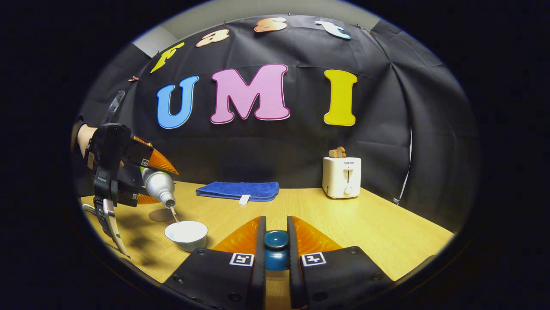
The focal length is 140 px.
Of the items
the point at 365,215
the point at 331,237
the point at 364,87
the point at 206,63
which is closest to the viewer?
the point at 331,237

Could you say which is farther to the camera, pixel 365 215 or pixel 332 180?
pixel 332 180

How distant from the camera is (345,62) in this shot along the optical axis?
0.460 m

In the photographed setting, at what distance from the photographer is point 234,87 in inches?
22.52

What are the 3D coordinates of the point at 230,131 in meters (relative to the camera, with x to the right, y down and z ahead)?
(-0.221, -0.153, 0.639)

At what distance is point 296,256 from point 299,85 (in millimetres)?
663

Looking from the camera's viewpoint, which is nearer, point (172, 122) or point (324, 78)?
point (324, 78)

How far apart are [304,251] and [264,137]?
59.7cm

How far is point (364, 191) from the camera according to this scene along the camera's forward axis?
1.664ft

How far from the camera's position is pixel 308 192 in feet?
2.001

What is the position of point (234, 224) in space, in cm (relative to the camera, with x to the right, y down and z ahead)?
(-10.8, 19.2, 31.1)

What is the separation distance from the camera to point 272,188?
1.952ft

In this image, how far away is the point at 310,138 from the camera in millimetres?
619

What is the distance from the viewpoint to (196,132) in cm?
64.8

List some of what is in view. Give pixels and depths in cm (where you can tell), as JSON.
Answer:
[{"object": "water bottle", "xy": [158, 184]}, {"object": "lid", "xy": [276, 249], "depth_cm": 8.5}, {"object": "open teacup", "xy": [186, 234]}, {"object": "table", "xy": [386, 233]}]

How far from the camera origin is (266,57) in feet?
1.705

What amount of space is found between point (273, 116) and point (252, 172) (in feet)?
1.095

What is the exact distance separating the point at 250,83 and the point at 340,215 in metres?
0.706
